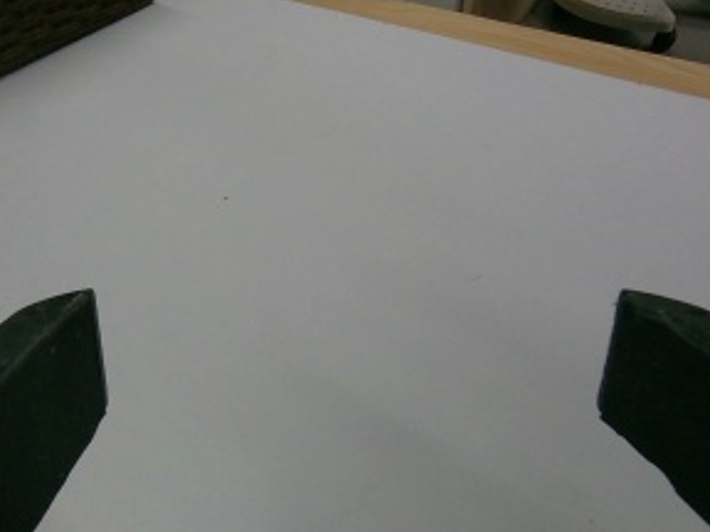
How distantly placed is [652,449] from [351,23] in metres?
0.43

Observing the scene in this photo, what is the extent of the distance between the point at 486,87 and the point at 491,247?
156 millimetres

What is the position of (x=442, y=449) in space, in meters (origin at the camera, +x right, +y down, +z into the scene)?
(0.031, 0.067, 0.197)

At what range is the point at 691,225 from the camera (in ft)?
0.92

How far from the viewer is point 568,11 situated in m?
1.74

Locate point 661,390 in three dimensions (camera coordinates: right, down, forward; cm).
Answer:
(4.7, 1.9, 8.7)

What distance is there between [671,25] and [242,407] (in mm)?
1734

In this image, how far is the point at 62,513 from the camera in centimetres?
17.5

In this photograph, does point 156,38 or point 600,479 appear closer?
point 600,479

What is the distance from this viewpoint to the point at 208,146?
1.080 feet

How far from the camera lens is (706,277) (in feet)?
0.84

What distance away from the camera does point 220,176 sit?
0.31 meters

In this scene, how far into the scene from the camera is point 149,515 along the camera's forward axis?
0.18 metres

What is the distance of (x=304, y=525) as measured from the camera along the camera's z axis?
0.579ft

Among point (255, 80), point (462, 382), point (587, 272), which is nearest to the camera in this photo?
point (462, 382)

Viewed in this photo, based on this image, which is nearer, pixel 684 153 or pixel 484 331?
pixel 484 331

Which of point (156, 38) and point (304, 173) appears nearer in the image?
point (304, 173)

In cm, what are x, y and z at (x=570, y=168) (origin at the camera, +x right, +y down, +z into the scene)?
(11.9, -5.4, 31.2)

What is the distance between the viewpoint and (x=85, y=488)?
0.595ft

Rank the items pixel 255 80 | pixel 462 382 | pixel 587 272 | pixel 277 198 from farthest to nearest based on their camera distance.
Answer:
pixel 255 80 > pixel 277 198 > pixel 587 272 > pixel 462 382

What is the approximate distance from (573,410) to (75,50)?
1.475 ft

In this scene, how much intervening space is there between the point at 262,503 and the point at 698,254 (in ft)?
0.75

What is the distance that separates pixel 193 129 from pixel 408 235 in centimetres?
16.6
